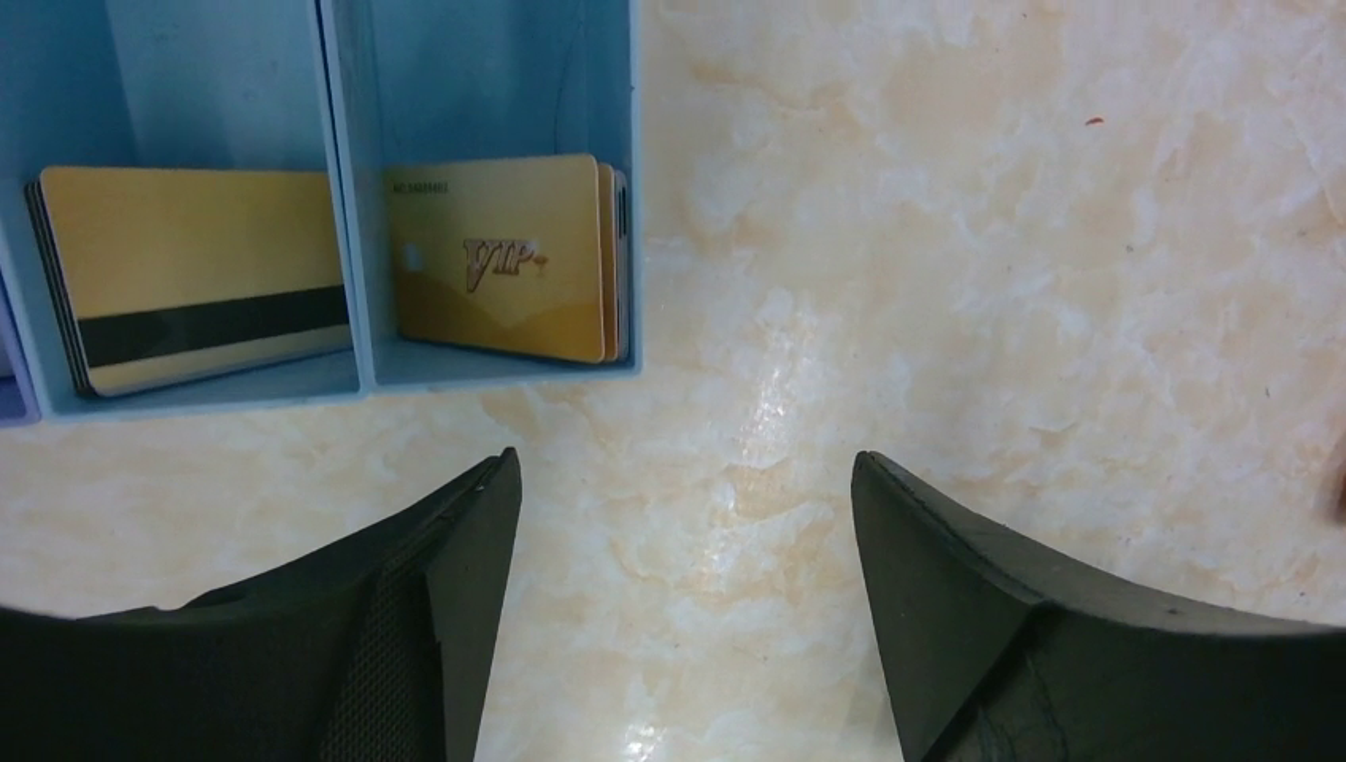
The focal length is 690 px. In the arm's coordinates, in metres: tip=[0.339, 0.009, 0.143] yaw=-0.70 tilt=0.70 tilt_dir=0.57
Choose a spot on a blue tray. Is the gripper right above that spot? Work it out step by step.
Blue tray: pixel (476, 369)
Where the gripper would land: (606, 364)
Gap right in the picture ≈ -0.045 m
Gap up in the picture ≈ 0.012 m
Picture right, in the arm's axes = (cos(yaw), sin(yaw)) = (cos(-0.70), sin(-0.70)) = (0.765, -0.644)
Picture up, in the arm's axes = (-sin(yaw), cos(yaw)) = (0.644, 0.765)
Move = gap right × picture right + gap up × picture up = -0.045 × (0.765, -0.644) + 0.012 × (0.644, 0.765) = (-0.027, 0.038) m
New position = tip + move = (0.339, 0.009) + (-0.027, 0.038) = (0.312, 0.047) m
Distance to move = √((-0.027)² + 0.038²) = 0.047 m
Lined up (within 0.02 m)? 0.047 ≥ 0.02, so no
